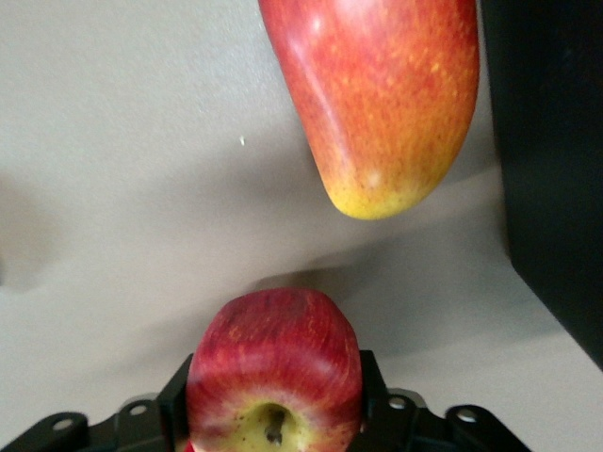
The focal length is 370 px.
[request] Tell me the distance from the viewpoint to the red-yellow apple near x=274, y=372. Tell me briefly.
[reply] I'd estimate 4.8 inches.
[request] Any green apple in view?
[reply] Nope.
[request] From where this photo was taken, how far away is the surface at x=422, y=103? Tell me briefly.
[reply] That's 4.1 inches.
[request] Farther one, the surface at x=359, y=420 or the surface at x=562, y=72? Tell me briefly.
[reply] The surface at x=359, y=420, it's more distant.
